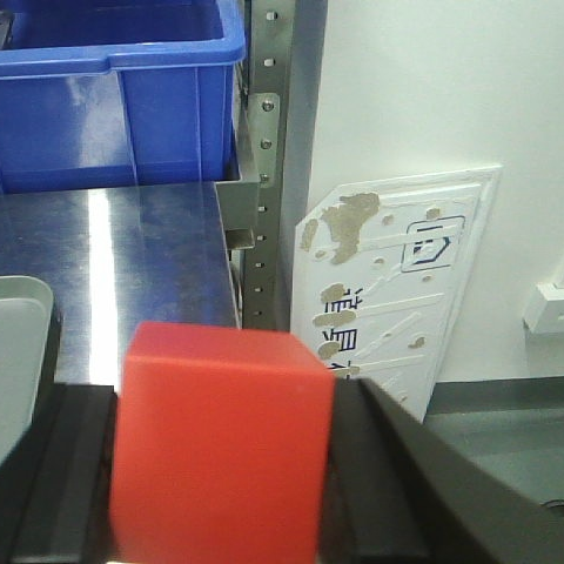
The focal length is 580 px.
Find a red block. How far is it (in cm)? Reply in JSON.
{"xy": [225, 414], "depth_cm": 8.8}
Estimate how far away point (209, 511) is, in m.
0.089
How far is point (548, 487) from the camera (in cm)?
124.4
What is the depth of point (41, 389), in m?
0.387
